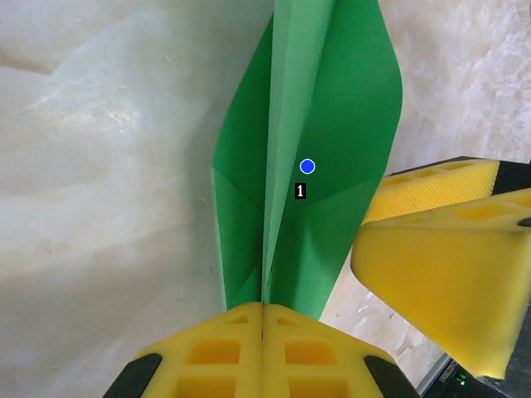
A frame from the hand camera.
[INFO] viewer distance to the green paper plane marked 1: 105 millimetres
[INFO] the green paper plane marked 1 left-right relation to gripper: right
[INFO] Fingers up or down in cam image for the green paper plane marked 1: up
